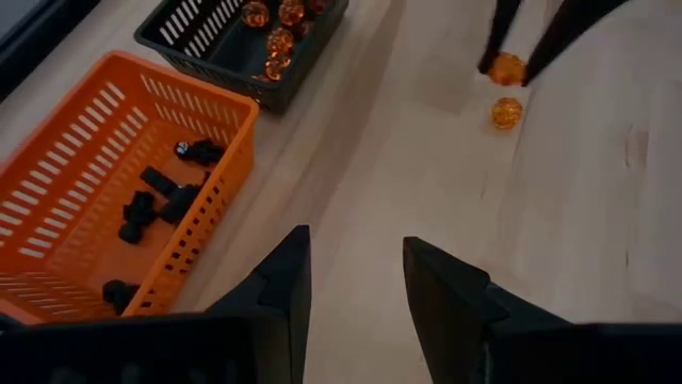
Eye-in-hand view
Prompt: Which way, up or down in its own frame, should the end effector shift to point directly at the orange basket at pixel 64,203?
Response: down

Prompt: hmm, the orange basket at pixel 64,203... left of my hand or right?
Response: left

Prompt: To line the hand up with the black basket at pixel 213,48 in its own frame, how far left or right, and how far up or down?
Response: 12.2 centimetres to the left / 7.3 centimetres up

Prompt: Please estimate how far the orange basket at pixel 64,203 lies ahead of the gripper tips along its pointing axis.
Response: approx. 10.8 centimetres

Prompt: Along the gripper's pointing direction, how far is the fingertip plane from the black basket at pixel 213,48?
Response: approx. 22.0 centimetres

